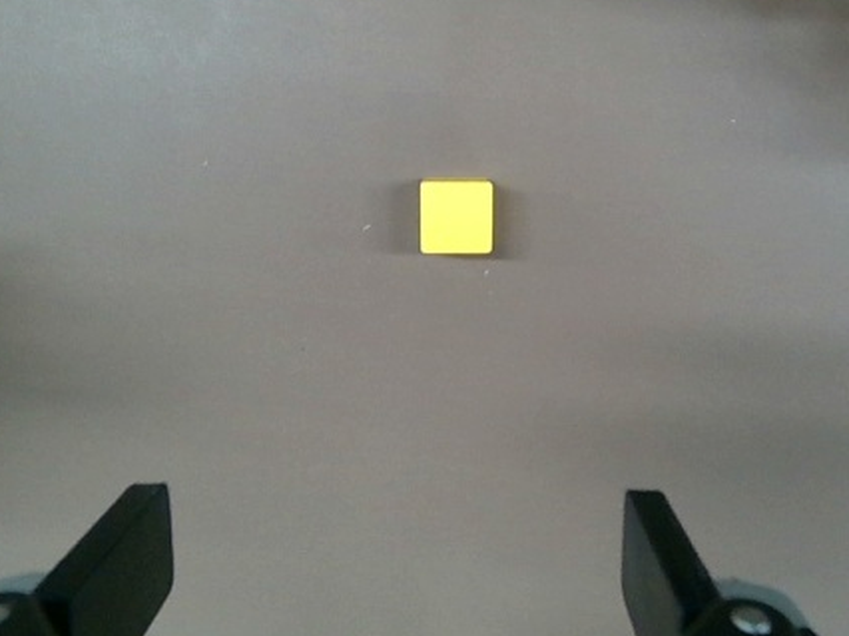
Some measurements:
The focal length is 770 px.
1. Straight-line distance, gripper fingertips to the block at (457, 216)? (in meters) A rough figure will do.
About 0.38 meters from the block at (457, 216).
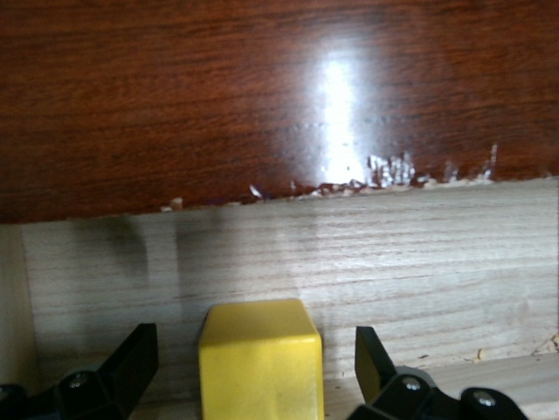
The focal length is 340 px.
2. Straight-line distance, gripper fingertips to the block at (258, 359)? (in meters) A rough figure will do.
About 0.03 meters from the block at (258, 359).
